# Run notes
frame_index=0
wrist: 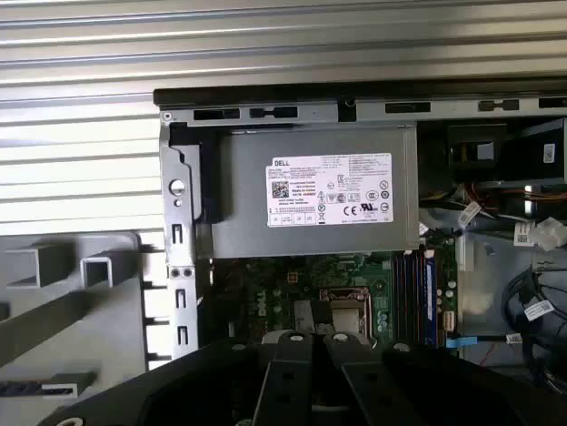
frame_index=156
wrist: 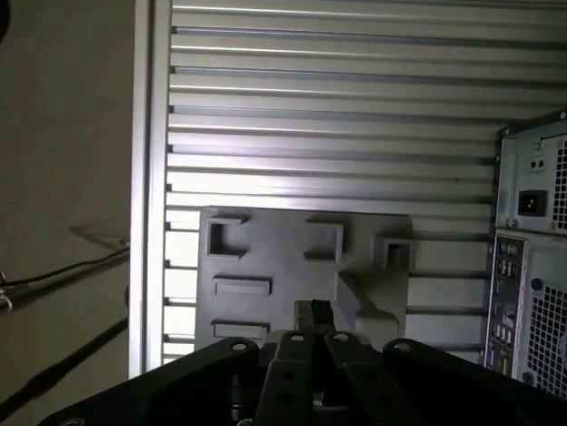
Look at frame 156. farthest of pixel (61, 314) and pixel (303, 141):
pixel (61, 314)
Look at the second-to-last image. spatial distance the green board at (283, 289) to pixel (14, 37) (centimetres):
38
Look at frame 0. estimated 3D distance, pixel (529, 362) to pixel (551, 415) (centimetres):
34
